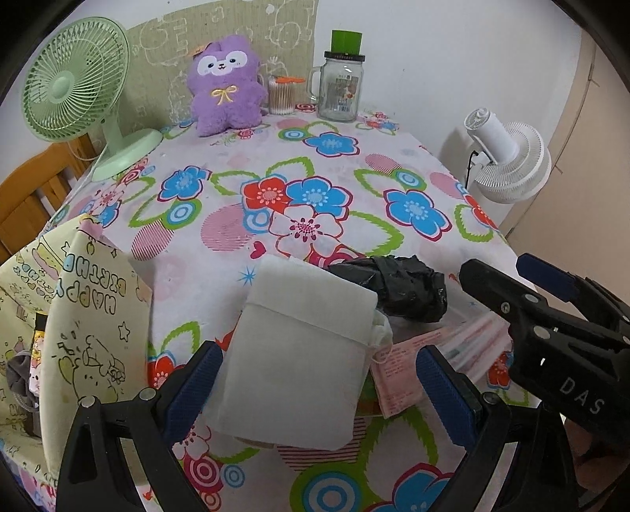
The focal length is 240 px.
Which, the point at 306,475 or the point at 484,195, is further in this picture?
the point at 484,195

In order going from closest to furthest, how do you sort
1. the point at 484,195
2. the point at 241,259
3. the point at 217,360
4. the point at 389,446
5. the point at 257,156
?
the point at 217,360, the point at 389,446, the point at 241,259, the point at 257,156, the point at 484,195

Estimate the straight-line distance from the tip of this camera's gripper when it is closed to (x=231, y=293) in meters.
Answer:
0.087

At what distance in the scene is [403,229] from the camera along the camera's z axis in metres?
0.232

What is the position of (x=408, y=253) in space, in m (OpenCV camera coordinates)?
(0.085, -0.021, 0.214)

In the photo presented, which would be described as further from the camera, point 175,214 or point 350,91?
point 350,91

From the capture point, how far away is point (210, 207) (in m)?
0.236

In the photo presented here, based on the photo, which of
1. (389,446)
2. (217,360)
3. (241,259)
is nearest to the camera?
(217,360)

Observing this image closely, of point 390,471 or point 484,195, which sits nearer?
point 390,471

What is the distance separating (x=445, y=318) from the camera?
0.179 m

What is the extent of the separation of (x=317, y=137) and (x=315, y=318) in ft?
1.102

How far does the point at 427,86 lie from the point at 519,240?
37.18 inches

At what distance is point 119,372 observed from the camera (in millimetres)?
99

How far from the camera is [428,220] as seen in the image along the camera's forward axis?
0.802ft

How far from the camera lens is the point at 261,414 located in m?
0.084

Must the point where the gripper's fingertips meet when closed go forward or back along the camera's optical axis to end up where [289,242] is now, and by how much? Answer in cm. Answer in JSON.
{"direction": "forward", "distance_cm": 8.2}

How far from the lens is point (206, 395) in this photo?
8.3cm

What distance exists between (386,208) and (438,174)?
14.7cm

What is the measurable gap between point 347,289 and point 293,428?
7.1 centimetres

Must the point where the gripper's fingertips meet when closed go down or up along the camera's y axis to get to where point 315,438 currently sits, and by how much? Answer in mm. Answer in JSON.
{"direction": "down", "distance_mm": 38}

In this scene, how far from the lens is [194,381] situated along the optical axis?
77 mm

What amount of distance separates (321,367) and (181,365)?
0.372 feet

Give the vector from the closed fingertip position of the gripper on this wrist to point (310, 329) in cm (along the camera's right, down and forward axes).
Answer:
(-0.3, -1.1, -2.8)

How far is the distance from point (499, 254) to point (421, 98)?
0.525 metres

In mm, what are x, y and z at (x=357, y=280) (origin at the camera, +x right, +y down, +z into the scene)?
(25, 3, 153)

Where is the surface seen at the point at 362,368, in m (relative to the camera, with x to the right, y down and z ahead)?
(0.021, 0.044, 0.108)

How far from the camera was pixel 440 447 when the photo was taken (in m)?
0.121
